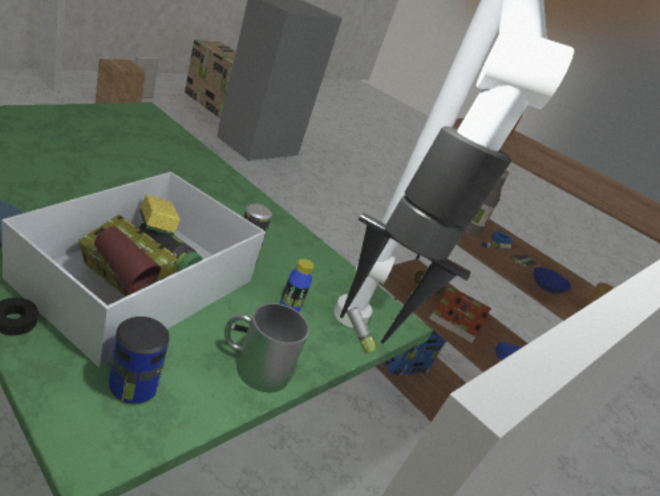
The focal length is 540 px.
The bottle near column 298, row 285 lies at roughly 1.007 metres from the camera.
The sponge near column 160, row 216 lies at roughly 0.964 metres from the camera.
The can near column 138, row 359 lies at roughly 0.692 metres from the camera.
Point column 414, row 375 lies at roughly 2.214 metres from the camera.
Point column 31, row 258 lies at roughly 0.779 metres from the camera.
